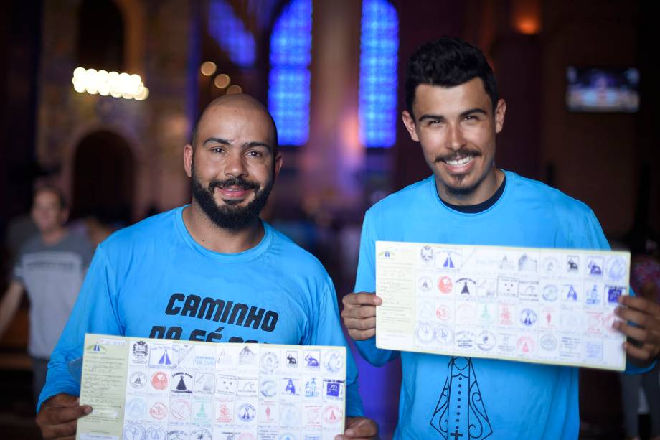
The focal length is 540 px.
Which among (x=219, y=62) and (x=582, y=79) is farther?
(x=219, y=62)

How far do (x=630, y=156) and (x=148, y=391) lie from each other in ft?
25.1

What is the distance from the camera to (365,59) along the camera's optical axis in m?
27.9

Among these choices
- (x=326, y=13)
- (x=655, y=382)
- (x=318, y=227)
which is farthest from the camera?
(x=326, y=13)

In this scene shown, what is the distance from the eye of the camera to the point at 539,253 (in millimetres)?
1398

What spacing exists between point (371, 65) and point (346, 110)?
3340 mm

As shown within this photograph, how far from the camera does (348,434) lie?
1.46 m

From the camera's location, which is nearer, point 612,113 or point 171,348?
point 171,348

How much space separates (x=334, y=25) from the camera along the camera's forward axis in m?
26.0

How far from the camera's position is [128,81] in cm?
1236

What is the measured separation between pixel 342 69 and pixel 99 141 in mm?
14953

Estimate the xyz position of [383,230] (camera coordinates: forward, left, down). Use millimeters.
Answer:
(1730, -171, 32)

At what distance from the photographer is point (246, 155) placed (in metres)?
1.74

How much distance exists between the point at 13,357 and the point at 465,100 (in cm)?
497

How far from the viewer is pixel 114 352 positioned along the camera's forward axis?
1457 millimetres

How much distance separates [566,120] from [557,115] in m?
0.17

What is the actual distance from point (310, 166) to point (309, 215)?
16.3 feet

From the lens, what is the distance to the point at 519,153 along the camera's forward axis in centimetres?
833

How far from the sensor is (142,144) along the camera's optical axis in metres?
13.5

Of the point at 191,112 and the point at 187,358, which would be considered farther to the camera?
the point at 191,112

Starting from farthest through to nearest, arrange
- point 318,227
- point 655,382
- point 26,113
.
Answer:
point 318,227 → point 26,113 → point 655,382

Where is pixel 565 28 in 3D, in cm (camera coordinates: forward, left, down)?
(748, -325, -264)

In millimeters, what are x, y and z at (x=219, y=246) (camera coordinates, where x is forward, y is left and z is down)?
(1760, 360, 86)
